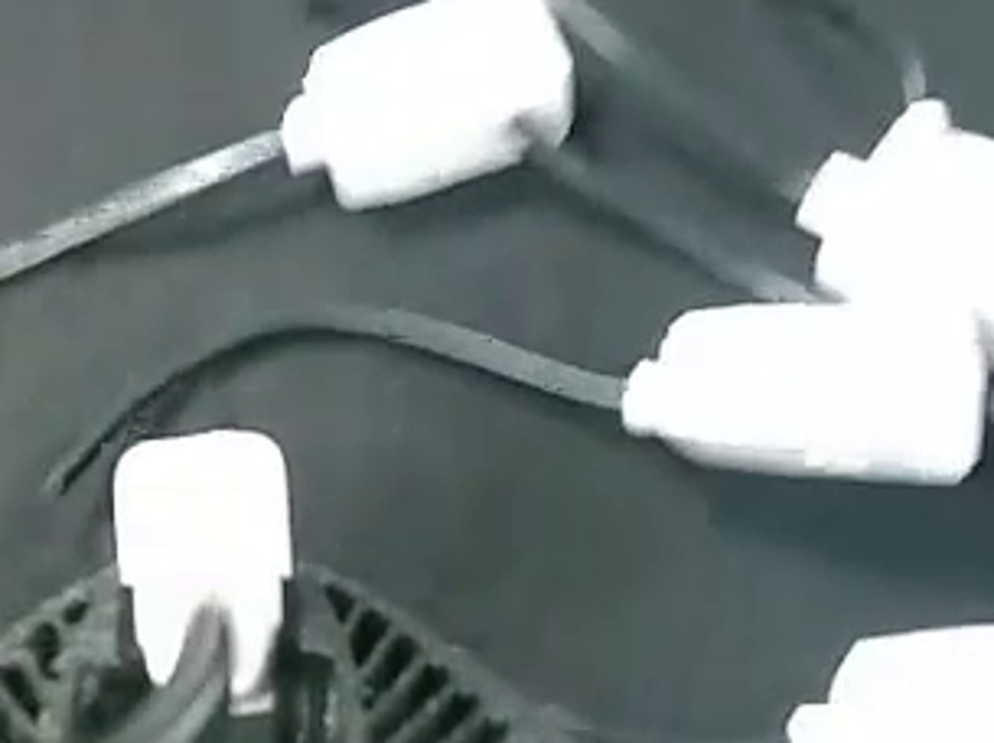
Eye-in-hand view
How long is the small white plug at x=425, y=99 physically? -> roughly 6.1 cm
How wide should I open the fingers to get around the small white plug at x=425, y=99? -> roughly 3.8 cm
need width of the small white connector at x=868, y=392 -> roughly 3.0 cm
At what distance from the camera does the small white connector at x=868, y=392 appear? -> roughly 24.9 cm
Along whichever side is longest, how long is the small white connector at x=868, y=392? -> roughly 5.8 cm
